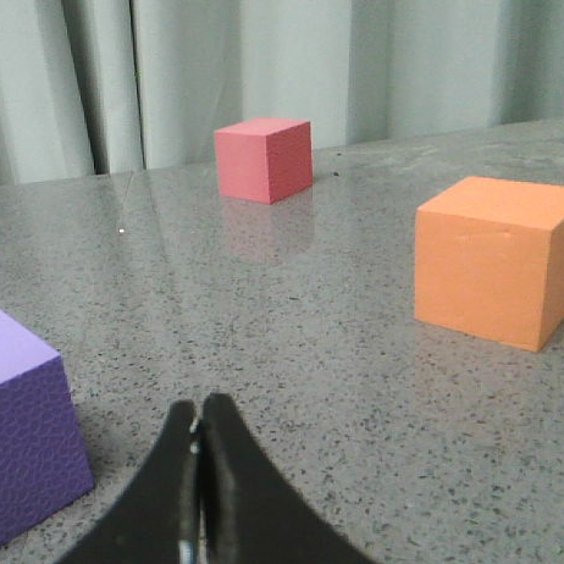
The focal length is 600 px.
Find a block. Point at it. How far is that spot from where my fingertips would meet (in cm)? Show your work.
Where the fingertips would meet: pixel (211, 443), depth ≈ 11.7 cm
Block: pixel (499, 243), depth ≈ 26.9 cm
Ahead = object depth - fingertip depth = 26.9 - 11.7 = 15.2 cm
Right of the fingertips ≈ 13.2 cm
Down from the fingertips ≈ -4.8 cm
Distance = √(ahead² + right² + down²) = √(15.2² + 13.2² + (-4.8)²) = 20.7 cm
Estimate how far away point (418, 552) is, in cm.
19.0
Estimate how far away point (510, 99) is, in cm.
68.5
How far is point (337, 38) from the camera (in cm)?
63.5
